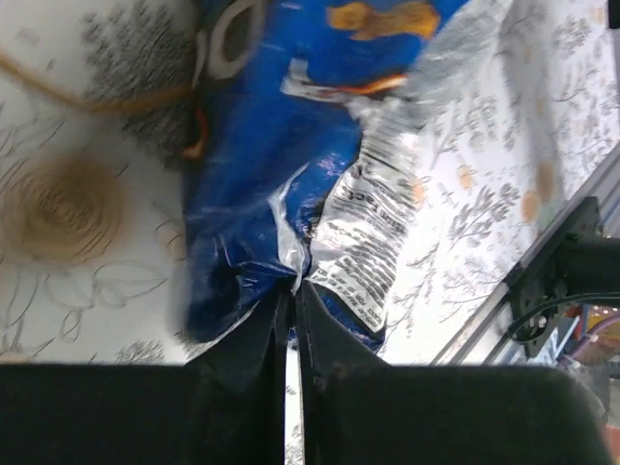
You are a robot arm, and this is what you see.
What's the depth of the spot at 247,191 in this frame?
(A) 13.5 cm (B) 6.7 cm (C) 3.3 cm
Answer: (A)
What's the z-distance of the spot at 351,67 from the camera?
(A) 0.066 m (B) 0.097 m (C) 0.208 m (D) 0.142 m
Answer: (D)
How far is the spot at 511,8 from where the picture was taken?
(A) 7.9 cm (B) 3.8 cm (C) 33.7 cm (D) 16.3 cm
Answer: (C)
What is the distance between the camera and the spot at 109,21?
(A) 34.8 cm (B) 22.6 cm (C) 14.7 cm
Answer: (C)
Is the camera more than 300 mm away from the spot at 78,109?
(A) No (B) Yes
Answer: (A)
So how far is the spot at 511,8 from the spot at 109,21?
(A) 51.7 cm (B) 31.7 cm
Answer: (B)
